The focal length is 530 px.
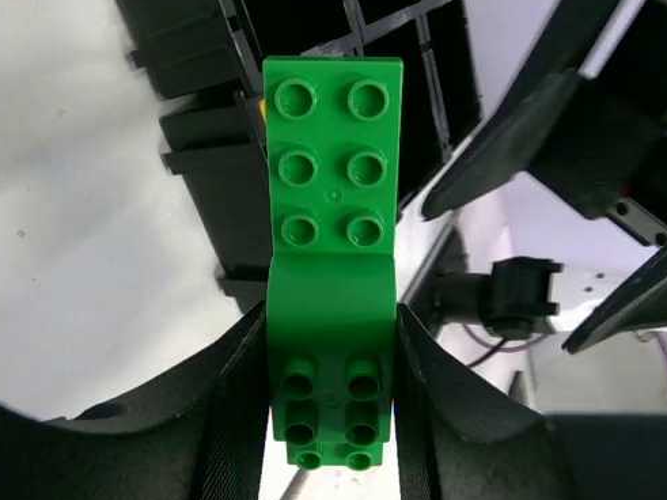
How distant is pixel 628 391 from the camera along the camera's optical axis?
3.599 ft

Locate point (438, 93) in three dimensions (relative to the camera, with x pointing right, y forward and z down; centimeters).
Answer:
(9.3, 46.8, -13.9)

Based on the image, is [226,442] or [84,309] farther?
[84,309]

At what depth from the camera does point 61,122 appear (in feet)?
0.88

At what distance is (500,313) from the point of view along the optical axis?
56.5cm

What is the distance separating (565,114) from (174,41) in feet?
0.64

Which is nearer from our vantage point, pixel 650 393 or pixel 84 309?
pixel 84 309

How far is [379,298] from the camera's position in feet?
0.41

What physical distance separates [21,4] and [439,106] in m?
0.33

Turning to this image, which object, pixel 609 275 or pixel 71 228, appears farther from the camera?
pixel 609 275

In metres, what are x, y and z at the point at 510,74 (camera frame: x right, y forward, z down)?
(0.246, 0.727, -0.244)

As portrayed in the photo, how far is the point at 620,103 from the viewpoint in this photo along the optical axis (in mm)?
201

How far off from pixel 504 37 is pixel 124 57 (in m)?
0.56

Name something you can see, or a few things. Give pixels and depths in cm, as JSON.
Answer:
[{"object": "green lego", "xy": [332, 261], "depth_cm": 13.2}]

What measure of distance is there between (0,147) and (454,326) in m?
0.59

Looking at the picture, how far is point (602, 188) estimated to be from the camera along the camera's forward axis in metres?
0.21

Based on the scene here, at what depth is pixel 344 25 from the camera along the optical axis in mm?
338

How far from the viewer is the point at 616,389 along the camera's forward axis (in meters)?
1.11
